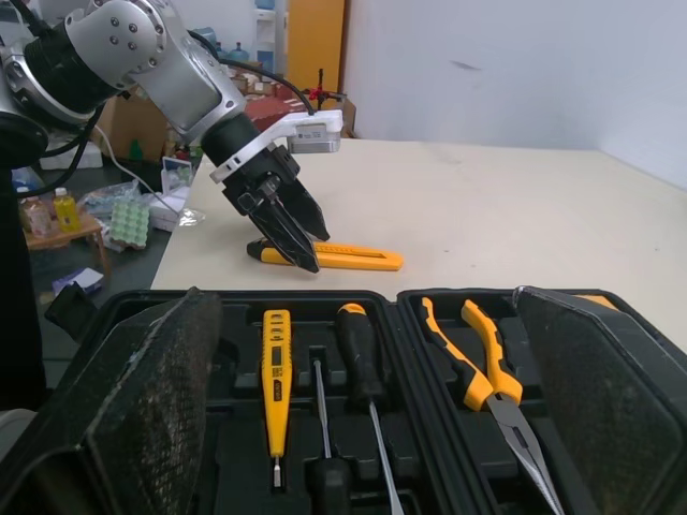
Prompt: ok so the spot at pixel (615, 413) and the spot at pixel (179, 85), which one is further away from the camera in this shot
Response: The spot at pixel (179, 85).

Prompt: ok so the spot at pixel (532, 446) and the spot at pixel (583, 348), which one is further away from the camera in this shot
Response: The spot at pixel (532, 446).

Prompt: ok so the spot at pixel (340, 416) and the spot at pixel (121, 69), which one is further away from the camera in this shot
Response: The spot at pixel (121, 69).

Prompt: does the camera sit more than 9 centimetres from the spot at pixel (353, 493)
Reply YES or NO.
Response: YES.

